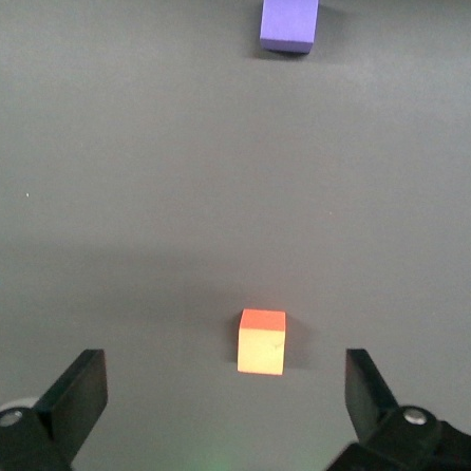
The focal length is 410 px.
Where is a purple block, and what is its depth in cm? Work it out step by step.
Location: (289, 3)
Edges: (262, 14), (316, 19)
Size in the image = √((316 - 262)² + (19 - 14)²) = 54 px
Physical size ≈ 6.1 cm
Distance = focal length × physical size / size in the image = 410 × 6.1 / 54 = 46.3 cm
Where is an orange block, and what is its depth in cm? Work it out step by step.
Location: (261, 327)
Edges: (259, 373), (263, 310)
Size in the image = √((263 - 259)² + (373 - 310)²) = 63 px
Physical size ≈ 8.4 cm
Distance = focal length × physical size / size in the image = 410 × 8.4 / 63 = 54.7 cm
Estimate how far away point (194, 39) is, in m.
0.523
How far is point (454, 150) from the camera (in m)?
0.520
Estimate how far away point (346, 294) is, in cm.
56.9
